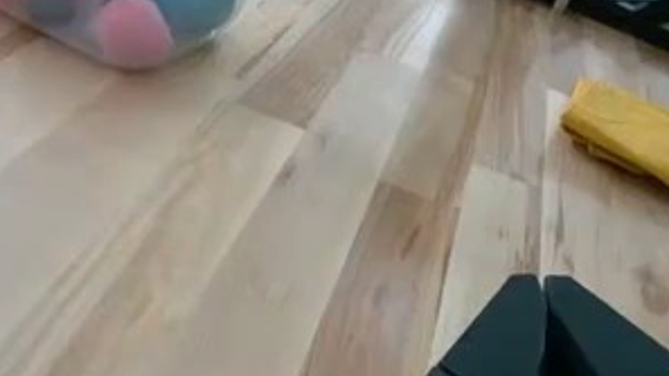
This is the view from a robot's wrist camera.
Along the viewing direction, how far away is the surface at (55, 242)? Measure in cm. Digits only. 28
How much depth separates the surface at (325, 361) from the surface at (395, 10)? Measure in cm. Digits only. 28
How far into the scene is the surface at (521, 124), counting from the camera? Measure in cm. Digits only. 46
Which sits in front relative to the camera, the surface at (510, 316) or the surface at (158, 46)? surface at (510, 316)
